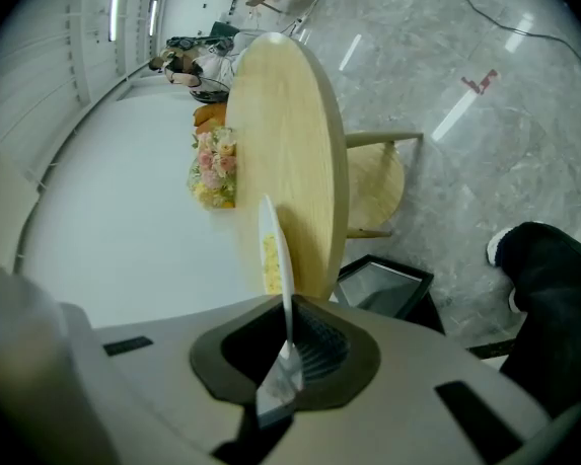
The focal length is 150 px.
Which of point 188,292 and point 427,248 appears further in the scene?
point 188,292

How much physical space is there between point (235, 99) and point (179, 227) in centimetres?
95.0

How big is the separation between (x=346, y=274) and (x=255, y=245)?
589 millimetres

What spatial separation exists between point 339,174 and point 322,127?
32mm

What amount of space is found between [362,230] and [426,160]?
423mm

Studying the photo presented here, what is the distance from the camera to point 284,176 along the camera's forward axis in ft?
0.45

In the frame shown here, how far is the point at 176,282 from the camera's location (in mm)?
778

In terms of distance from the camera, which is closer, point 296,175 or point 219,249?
point 296,175

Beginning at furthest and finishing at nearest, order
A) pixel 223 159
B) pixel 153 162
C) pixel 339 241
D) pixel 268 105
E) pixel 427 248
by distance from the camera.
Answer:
pixel 153 162 → pixel 427 248 → pixel 223 159 → pixel 268 105 → pixel 339 241

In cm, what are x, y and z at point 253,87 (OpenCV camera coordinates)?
(-5.4, -21.0, 16.6)

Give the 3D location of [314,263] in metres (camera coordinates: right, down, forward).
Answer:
(0.020, 0.027, 0.127)

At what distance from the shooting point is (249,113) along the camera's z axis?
0.20 metres

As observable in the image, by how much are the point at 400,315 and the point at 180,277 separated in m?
1.11

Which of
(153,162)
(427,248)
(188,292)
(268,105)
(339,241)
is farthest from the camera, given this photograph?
(153,162)

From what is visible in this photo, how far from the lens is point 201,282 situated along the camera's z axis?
0.84 metres

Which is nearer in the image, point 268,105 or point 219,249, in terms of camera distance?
point 268,105

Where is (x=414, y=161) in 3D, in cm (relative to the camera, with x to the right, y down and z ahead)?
(55.1, -30.8, 52.7)

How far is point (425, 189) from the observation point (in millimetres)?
521

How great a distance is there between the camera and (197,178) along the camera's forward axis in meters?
0.40

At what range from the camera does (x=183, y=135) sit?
4.253 feet

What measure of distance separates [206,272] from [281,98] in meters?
0.99

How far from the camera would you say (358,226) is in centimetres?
57.9

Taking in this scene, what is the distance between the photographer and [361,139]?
312mm
